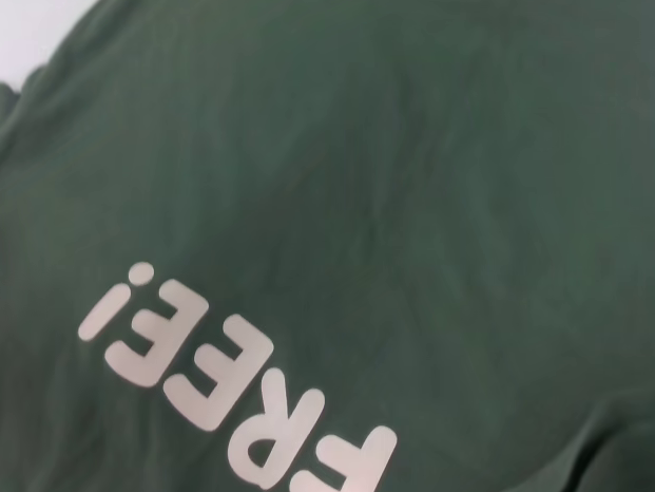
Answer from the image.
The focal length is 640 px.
The depth of the spot at pixel (135, 283) is 0.349 metres.
The real-world distance between the spot at pixel (223, 165) and the spot at pixel (45, 290) is approximately 0.121 metres.
Behind the spot at pixel (632, 314), at a greater camera distance, sits the spot at pixel (223, 165), by 0.084 metres.
The spot at pixel (157, 414) has a depth from the camera of 0.310 metres.
Of the spot at pixel (304, 251) and the spot at pixel (548, 391), the one farther from the camera is the spot at pixel (304, 251).
Relative to the camera, the spot at pixel (45, 290) sits at a depth of 0.356 metres.
